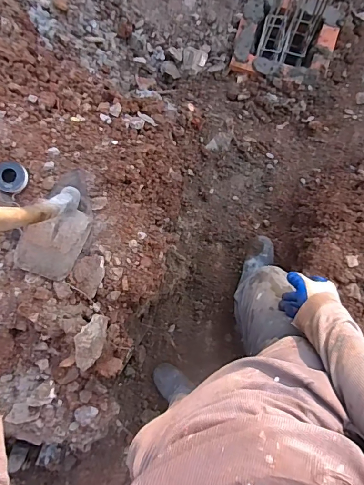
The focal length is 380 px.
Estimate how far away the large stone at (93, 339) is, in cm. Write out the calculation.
Opposite edges: (97, 314), (80, 370)
True span ≈ 15.7 cm
Apparent span = √((97 − 80)² + (370 − 314)²) = 59 px
Depth = focal length × true span / apparent span = 380 × 15.7 / 59 = 101.1 cm
